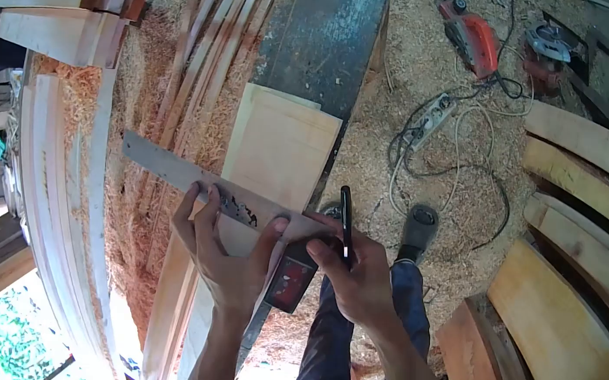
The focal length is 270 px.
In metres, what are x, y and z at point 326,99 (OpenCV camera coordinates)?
(0.026, -0.099, 0.285)

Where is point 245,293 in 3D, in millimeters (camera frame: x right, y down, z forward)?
(-59, 109, 262)

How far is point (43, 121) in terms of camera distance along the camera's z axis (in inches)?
13.42

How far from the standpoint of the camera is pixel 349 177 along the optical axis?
2.722 ft

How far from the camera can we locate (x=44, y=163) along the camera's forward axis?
0.374m

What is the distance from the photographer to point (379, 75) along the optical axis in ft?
2.432

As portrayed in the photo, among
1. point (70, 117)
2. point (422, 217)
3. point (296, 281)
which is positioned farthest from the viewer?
point (422, 217)

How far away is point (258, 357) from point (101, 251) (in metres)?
1.036

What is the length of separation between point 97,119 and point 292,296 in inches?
18.90

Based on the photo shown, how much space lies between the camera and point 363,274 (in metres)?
0.242

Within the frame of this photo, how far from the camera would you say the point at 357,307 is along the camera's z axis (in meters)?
0.232

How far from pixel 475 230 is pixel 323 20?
84.4cm

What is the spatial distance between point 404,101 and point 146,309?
1241mm

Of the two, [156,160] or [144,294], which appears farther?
[144,294]

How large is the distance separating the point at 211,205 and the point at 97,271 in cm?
56.4

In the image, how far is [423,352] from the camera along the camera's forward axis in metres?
0.481

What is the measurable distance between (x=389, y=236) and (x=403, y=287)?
0.263 m

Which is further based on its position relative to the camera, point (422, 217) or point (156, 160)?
point (422, 217)

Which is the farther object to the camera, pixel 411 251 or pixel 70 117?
pixel 411 251

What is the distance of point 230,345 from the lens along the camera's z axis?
0.262 m

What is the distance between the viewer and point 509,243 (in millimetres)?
750

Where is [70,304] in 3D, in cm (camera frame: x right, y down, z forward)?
(-68.6, 37.2, 52.6)

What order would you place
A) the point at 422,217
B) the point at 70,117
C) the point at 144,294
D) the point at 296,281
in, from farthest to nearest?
1. the point at 144,294
2. the point at 422,217
3. the point at 70,117
4. the point at 296,281
